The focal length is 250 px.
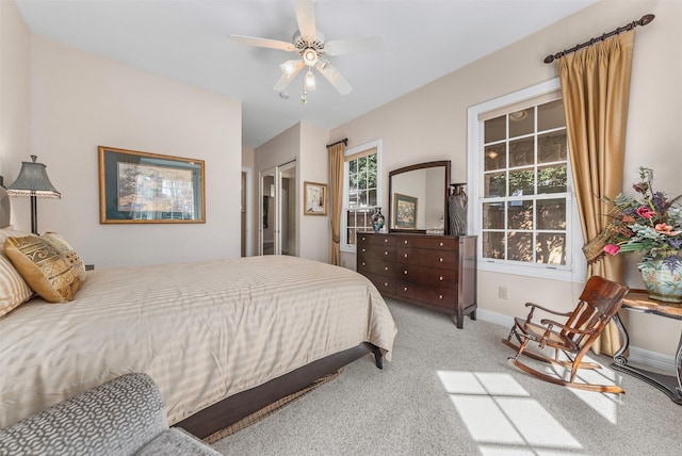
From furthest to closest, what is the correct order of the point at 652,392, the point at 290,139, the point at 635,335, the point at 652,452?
the point at 290,139
the point at 635,335
the point at 652,392
the point at 652,452

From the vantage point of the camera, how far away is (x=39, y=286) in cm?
109

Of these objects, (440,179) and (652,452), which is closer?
(652,452)

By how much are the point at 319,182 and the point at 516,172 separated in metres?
3.10

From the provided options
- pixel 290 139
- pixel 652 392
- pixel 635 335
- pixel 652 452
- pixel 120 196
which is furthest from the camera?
pixel 290 139

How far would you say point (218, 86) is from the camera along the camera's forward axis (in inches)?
132

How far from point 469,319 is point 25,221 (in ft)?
14.8

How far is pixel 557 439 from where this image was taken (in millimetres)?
1283

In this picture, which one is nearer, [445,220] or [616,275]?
[616,275]

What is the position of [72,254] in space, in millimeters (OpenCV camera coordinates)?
(-1572, 153, 1476)

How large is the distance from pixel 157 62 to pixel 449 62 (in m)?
3.35

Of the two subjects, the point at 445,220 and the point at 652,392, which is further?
the point at 445,220

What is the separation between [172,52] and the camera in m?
2.71

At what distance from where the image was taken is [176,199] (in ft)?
10.6

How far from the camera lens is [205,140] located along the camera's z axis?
346 centimetres

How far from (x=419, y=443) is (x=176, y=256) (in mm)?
3292

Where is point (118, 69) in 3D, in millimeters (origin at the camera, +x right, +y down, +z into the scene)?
(-2530, -1802, 2865)

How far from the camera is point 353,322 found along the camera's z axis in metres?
1.71

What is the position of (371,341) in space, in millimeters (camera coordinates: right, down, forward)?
(218, 814, 1806)

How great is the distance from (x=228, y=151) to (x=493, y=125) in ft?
11.3

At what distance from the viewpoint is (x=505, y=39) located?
2555mm

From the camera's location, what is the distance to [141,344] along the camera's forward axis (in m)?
1.01

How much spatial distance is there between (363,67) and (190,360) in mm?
3216
